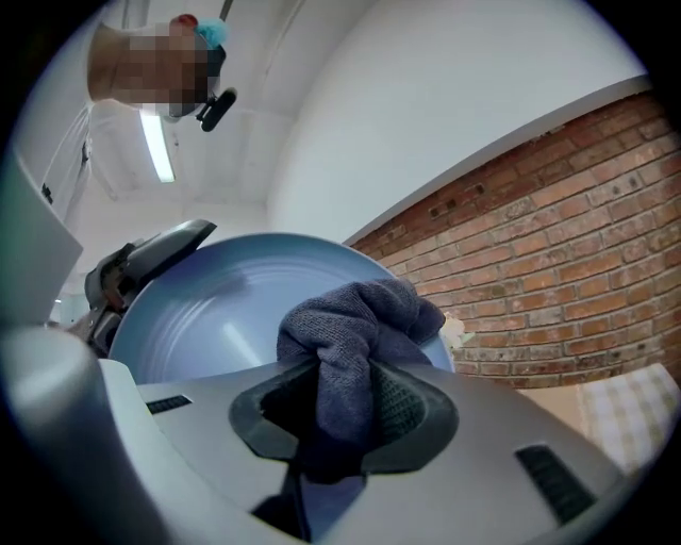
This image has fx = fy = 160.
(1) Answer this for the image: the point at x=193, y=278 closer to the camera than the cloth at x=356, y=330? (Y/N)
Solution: N
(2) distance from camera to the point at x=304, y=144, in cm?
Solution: 136.5 cm
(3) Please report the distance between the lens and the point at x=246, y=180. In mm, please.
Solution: 2591 mm
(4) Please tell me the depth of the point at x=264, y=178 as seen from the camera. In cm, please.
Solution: 269.3 cm
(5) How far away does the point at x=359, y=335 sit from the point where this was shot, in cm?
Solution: 9.0 cm
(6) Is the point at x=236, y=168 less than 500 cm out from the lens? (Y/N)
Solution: Y
